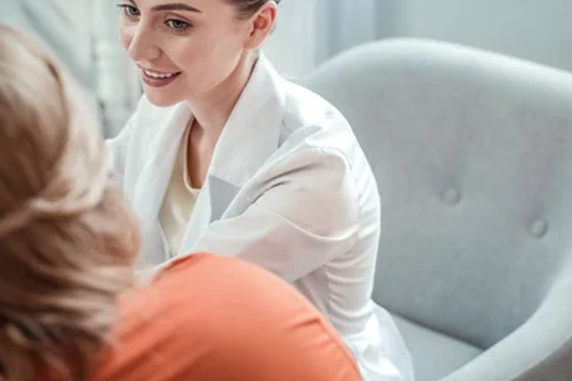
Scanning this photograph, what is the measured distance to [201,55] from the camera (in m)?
1.46

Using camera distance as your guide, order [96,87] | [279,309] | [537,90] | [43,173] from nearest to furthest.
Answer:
[43,173]
[279,309]
[537,90]
[96,87]

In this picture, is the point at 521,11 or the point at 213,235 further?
the point at 521,11

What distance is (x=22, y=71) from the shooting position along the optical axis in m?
0.87

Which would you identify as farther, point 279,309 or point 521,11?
point 521,11

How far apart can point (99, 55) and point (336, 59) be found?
668 millimetres

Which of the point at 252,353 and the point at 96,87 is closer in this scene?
the point at 252,353

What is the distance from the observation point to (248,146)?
1495mm

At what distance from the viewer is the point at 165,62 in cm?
147

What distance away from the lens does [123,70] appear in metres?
2.46

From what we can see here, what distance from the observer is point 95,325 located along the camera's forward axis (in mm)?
893

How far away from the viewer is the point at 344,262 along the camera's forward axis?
1481 millimetres

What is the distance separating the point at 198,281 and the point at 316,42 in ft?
3.91

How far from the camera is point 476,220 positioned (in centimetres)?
182

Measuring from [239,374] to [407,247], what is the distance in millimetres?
948

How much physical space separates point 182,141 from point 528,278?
0.54 metres

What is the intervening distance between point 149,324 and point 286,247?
1.54ft

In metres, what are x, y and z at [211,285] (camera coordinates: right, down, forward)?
(-0.06, 0.08, 1.02)

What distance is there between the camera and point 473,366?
1.44m

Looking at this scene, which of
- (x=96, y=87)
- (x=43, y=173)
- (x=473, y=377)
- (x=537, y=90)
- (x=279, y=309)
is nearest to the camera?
(x=43, y=173)

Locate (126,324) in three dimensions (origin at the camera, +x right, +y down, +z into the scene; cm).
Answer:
(-12, 10, 95)

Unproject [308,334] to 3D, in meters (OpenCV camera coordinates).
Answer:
(0.02, 0.12, 1.05)

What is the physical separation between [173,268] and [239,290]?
0.23ft
